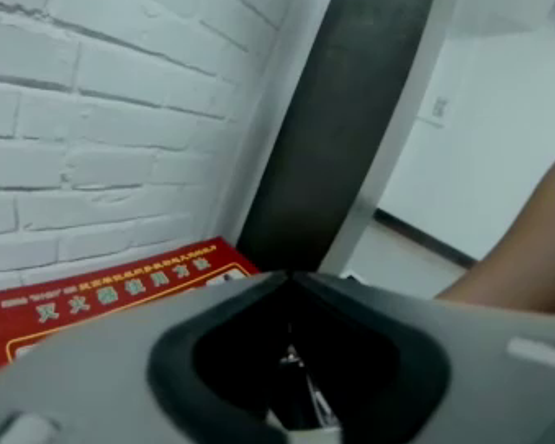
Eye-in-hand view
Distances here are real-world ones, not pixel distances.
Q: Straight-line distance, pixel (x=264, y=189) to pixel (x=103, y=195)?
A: It's about 0.301 metres.
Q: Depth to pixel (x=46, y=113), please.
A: It's roughly 0.185 metres from the lens.
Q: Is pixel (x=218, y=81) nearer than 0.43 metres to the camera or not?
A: yes
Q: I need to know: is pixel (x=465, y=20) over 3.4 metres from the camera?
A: no
